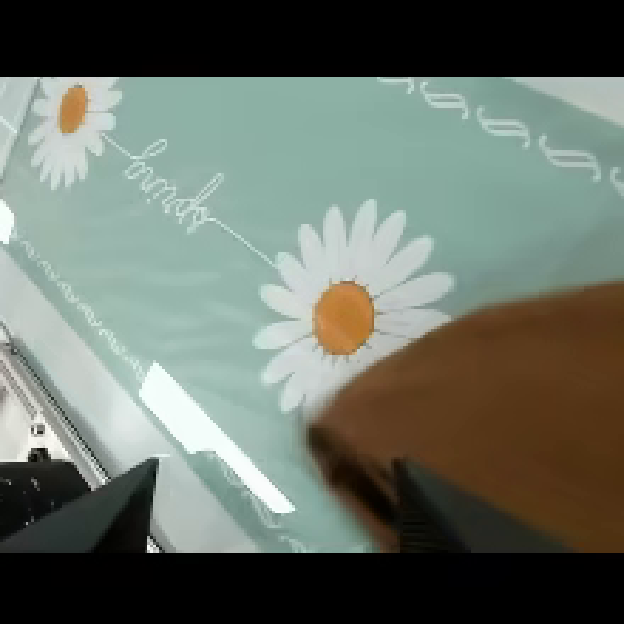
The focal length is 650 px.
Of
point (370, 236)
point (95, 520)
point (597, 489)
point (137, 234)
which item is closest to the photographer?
point (95, 520)

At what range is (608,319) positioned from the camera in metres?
0.264

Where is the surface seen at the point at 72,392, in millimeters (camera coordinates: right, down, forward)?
(-186, 63, 492)

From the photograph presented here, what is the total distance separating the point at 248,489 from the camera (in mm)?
370

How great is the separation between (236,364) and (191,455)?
6.9 centimetres

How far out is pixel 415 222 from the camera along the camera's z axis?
32.3cm

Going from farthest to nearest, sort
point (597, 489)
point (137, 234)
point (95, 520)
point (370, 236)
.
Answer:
point (137, 234) → point (370, 236) → point (597, 489) → point (95, 520)

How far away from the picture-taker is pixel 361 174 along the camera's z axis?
1.135 feet

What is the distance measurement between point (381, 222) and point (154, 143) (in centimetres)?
20.3

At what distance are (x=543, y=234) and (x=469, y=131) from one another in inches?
2.44

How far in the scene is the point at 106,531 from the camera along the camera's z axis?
14.4 centimetres

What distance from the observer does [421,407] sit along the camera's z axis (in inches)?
12.14

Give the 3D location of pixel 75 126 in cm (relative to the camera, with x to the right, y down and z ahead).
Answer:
(-19.0, -14.9, 52.2)

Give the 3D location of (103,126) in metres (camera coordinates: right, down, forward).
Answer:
(-0.159, -0.142, 0.498)

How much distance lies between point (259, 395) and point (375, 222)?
11.8cm

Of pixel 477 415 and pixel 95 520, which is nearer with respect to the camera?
pixel 95 520

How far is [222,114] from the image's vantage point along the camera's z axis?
41.7cm

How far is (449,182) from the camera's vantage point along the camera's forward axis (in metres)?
0.314

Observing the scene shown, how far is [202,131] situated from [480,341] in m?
0.236

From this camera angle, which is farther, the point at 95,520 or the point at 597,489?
the point at 597,489

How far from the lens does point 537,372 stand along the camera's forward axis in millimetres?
277

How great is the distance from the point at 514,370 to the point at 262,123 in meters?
0.212

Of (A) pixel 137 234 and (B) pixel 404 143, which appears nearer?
(B) pixel 404 143
